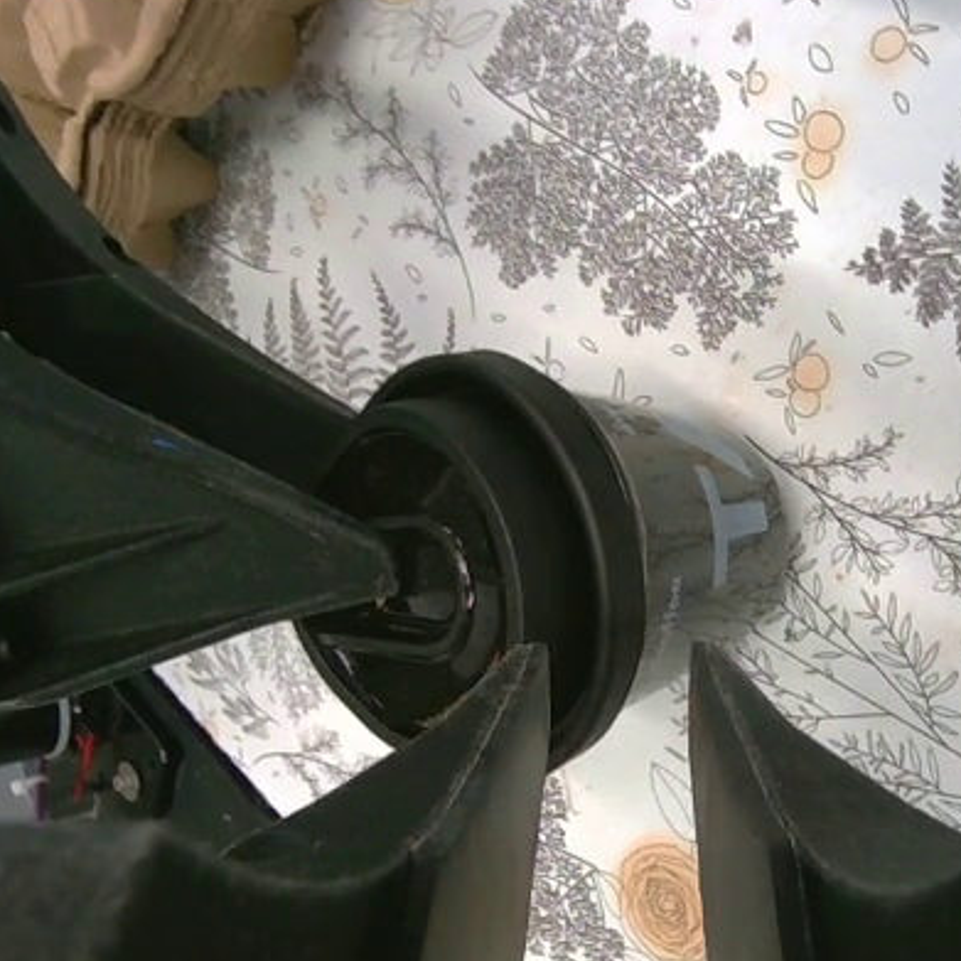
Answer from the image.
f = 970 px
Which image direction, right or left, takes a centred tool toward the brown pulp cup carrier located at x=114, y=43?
left
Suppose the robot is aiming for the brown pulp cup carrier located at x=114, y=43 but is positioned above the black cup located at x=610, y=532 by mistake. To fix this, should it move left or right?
left
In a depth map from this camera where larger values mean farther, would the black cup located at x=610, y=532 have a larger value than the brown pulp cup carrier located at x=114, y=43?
no
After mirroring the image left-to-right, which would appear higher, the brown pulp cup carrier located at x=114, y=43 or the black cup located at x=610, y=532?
the brown pulp cup carrier
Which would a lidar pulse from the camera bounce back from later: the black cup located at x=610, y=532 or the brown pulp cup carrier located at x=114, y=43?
the brown pulp cup carrier
